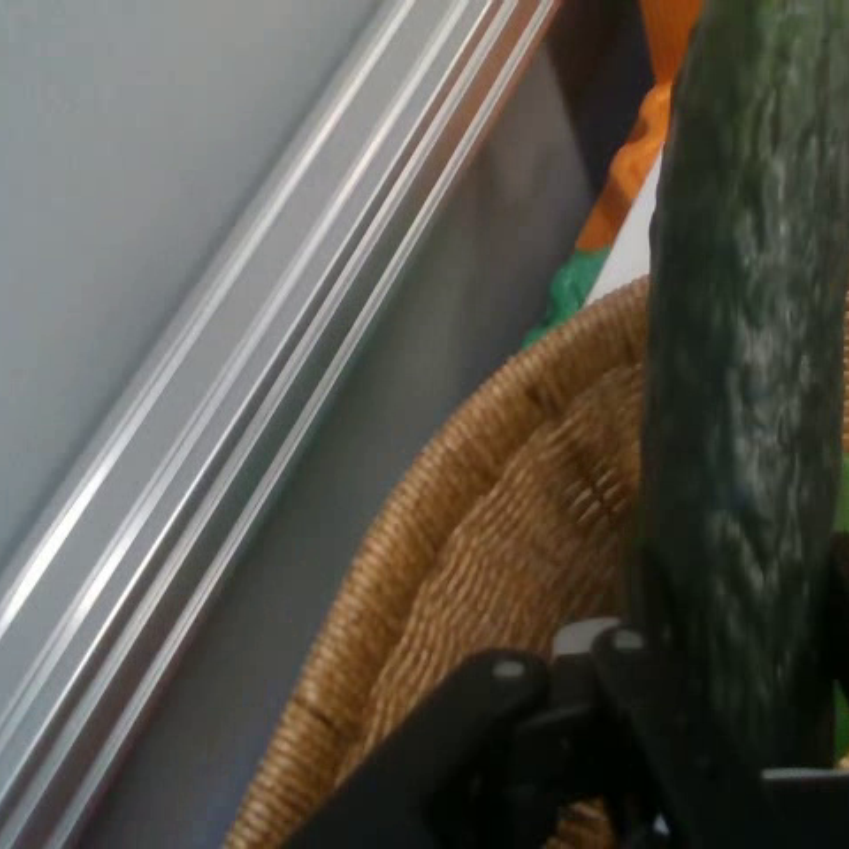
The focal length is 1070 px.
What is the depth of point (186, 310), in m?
0.527
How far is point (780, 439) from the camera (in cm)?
15.6
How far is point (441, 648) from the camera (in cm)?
27.5
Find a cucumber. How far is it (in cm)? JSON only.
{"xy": [752, 237], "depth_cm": 15.4}
